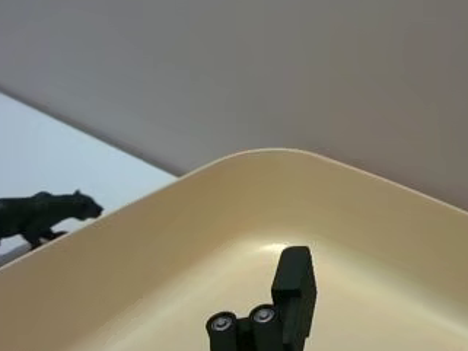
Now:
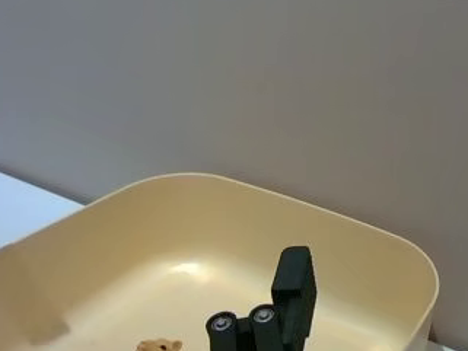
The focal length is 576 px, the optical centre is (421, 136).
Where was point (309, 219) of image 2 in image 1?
[405, 203]
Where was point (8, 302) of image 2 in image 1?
[97, 279]
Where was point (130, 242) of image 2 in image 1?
[217, 220]
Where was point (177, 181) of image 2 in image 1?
[264, 156]
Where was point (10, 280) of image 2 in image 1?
[99, 256]
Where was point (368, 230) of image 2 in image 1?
out of view
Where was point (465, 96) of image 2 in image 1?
out of view
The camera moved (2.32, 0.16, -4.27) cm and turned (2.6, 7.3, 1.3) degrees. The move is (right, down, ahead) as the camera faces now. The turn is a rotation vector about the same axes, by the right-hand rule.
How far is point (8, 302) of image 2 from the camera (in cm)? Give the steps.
In image 1: (97, 279)
Lens distortion: too large to triangulate
Estimated depth ≈ 34.3 cm
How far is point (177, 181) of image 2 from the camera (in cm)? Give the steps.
In image 1: (264, 156)
Lens distortion: small
Without the rotation = (264, 156) rotated by (-2.6, -7.3, -1.3) degrees = (182, 188)
Disparity in y = 188 − 181 = 7 px, too small to triangulate
Estimated depth ≈ 43.0 cm
